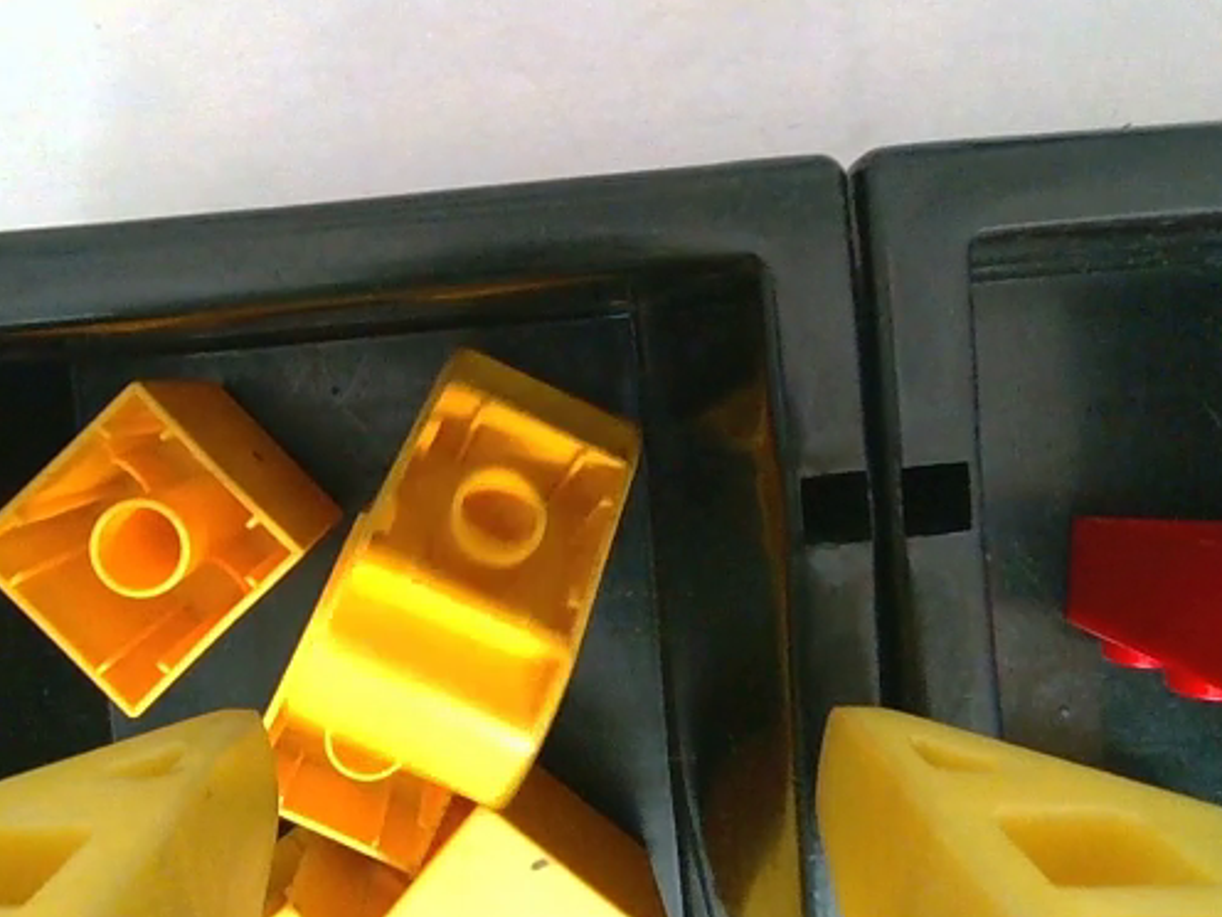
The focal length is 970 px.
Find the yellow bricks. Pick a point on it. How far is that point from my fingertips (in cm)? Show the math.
Where the fingertips would meet: pixel (547, 761), depth ≈ 9.4 cm
Yellow bricks: pixel (457, 602), depth ≈ 12.6 cm
Ahead = object depth - fingertip depth = 12.6 - 9.4 = 3.2 cm
Right of the fingertips ≈ -1.1 cm
Down from the fingertips ≈ -0.9 cm
Total distance = sqrt(ahead^2 + right^2 + down^2) = sqrt(3.2^2 + (-1.1)^2 + (-0.9)^2) = 3.5 cm
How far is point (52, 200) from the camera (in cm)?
16.7
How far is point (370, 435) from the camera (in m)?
0.168
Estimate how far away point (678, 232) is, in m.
0.094
